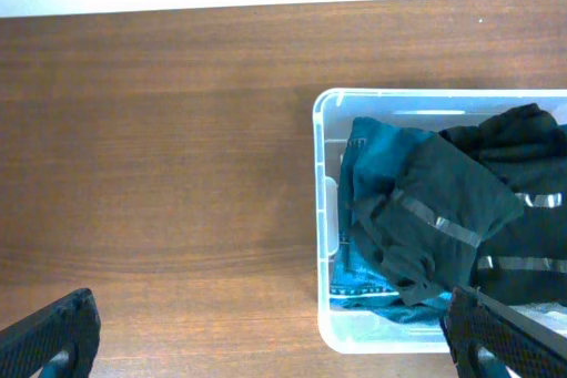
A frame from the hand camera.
Query: left or right to line up w/ the black garment seen at (422,227)? Tell me briefly.
Result: I'm going with right.
Query: How much lateral travel brings the tool tip in line with the container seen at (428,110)? Tell me briefly.
Result: It's 18.4 centimeters right.
Query: how far in front of the tool tip is the container, along the approach
Tell me briefly.
Result: Approx. 36.0 centimeters.
Query: how far away is the black garment seen at (422,227) from the camera in this shot
Tell me briefly.
Result: I'd say 36.6 centimeters.
